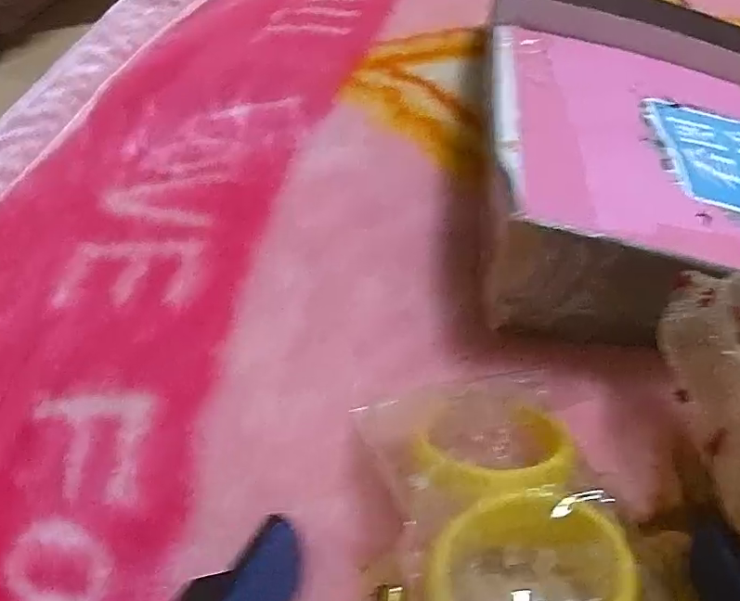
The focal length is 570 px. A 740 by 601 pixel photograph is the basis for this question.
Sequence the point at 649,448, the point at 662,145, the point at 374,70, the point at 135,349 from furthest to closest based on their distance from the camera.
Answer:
the point at 374,70
the point at 662,145
the point at 135,349
the point at 649,448

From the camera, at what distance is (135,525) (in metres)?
0.12

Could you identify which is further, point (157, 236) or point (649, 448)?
point (157, 236)

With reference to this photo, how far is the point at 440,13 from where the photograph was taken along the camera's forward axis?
299 millimetres

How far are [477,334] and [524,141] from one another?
3.87 inches

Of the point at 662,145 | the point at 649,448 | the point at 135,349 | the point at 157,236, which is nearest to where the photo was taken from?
the point at 649,448

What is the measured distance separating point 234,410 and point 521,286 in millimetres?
79

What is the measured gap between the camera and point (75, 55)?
248mm

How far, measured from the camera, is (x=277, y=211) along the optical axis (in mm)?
186

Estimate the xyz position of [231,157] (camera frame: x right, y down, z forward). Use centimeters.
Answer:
(-5.3, -5.4, 20.7)

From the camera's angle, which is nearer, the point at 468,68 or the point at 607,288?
the point at 607,288

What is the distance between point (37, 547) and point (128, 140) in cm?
16.3

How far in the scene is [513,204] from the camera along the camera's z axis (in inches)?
5.18

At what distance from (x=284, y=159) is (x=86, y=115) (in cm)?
11.2

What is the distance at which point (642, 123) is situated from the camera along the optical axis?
232 mm

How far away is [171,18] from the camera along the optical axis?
29.1cm

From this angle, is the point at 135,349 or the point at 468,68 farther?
the point at 468,68

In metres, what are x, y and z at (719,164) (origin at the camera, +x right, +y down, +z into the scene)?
(0.148, -0.065, 0.213)

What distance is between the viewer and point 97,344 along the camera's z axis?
15.2 cm

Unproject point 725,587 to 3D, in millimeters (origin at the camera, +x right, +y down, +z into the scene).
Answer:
(62, 51, 78)

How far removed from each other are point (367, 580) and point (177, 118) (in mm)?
200

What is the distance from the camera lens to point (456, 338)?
155 millimetres

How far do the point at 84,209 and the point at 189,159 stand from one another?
0.145 feet
